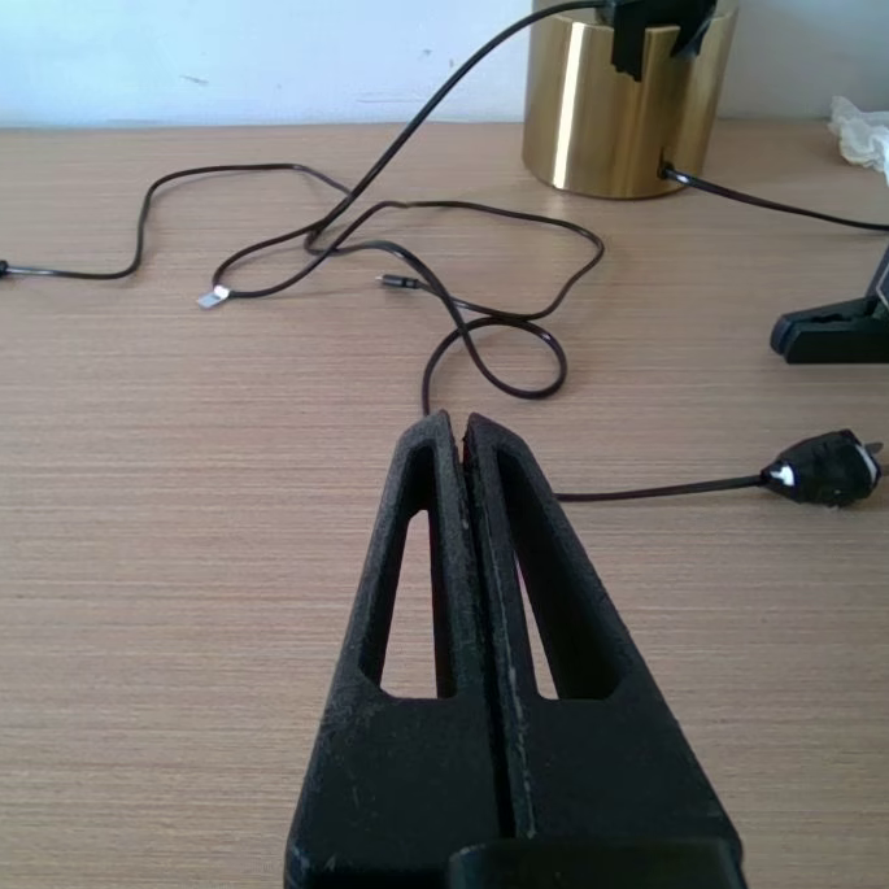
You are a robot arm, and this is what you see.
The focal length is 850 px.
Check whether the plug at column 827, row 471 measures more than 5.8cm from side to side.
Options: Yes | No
No
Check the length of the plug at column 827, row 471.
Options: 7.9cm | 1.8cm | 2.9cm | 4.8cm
4.8cm
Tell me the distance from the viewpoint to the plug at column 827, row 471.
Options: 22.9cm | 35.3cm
35.3cm
